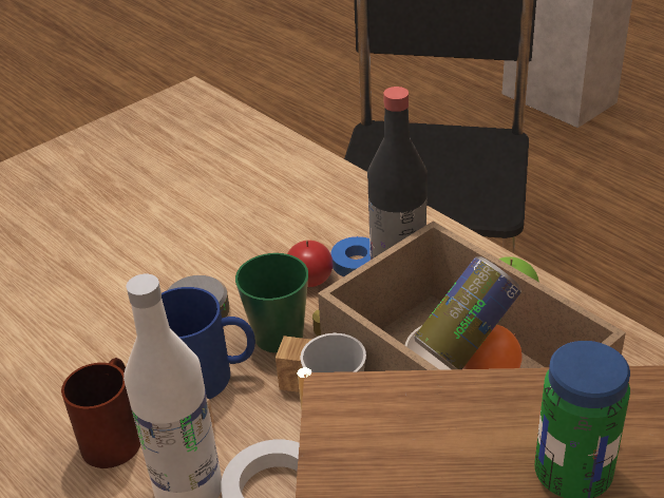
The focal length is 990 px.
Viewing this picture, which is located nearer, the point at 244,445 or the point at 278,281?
the point at 244,445

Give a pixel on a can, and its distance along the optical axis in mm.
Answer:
[468,313], 1090 mm

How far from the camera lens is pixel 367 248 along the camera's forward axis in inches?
55.48

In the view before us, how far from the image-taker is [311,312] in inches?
52.67

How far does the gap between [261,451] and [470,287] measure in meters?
0.300

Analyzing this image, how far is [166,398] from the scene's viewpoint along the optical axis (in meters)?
0.977

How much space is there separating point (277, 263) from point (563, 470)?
2.047ft

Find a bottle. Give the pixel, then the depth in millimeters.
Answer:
(396,179), 1228 millimeters

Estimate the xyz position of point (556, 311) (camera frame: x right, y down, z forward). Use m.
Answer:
(0.267, 0.075, 1.165)

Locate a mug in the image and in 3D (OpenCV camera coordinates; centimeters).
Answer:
[103, 422], at (-25.0, 19.1, 110.4)

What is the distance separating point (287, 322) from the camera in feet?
4.078

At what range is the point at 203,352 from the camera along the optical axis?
1177 millimetres

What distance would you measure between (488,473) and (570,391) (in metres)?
0.129

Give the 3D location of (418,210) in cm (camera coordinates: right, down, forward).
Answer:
(11.1, -4.9, 126.3)

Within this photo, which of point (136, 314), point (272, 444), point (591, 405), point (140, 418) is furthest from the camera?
point (272, 444)

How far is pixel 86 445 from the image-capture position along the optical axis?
1.131 meters

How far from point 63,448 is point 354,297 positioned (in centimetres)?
38.5

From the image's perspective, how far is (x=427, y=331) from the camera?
43.43 inches

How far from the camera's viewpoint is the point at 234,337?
1.309 m

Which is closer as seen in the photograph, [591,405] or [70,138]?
[591,405]
